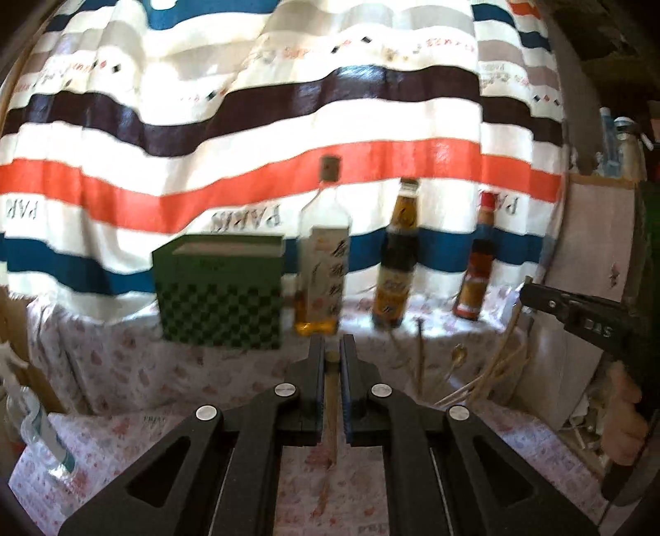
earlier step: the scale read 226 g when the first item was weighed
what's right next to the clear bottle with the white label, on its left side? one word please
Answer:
box
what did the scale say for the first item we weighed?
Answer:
the scale read 226 g for the first item.
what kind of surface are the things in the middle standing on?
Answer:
a ledge covered with patterned cloth
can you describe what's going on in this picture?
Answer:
a black gripper points at a cloth-covered ledge holding a green checkered box and three bottles, with a striped curtain hanging behind them. a spray bottle sits at the lower left, and a hand holding a black device shows at the right edge.
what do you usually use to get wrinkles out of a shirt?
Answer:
an iron
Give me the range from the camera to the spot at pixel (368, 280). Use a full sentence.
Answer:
The camera's distance to the spot at pixel (368, 280) comes out to 16.7 in.
